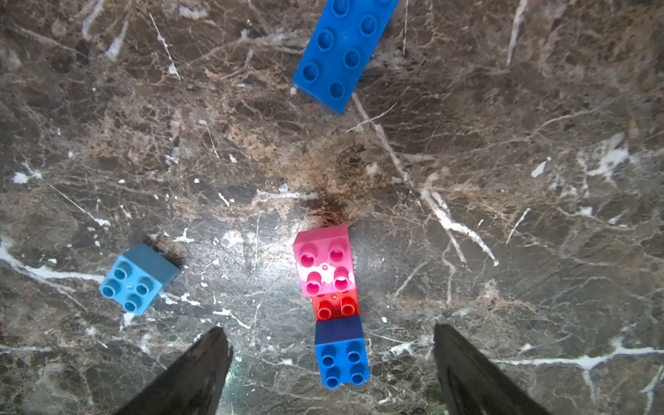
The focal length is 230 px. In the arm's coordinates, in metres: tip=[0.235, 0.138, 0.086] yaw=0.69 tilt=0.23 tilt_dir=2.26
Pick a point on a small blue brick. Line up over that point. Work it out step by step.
Small blue brick: pixel (141, 273)
Going straight down, the gripper lands at: (332, 286)
Offset right in the image ≈ -0.126 m
Offset up in the image ≈ -0.005 m, after correcting for the viewing angle (in raw pixels, the point is above the landing spot)
Image right, in the arm's axes = (cos(yaw), sin(yaw)) = (cos(0.69), sin(0.69)) = (0.771, 0.637)
Image up, in the arm's axes = (-sin(yaw), cos(yaw)) = (-0.637, 0.771)
Move = offset right × image right + offset up × image up = -0.126 × (0.771, 0.637) + (-0.005) × (-0.637, 0.771) = (-0.094, -0.084) m
Goal = tip + move = (0.235, 0.138) + (-0.094, -0.084) = (0.141, 0.054) m
Distance to move = √((-0.094)² + (-0.084)²) = 0.126 m
Lined up before the move (within 0.02 m)? 0.126 ≥ 0.02, so no
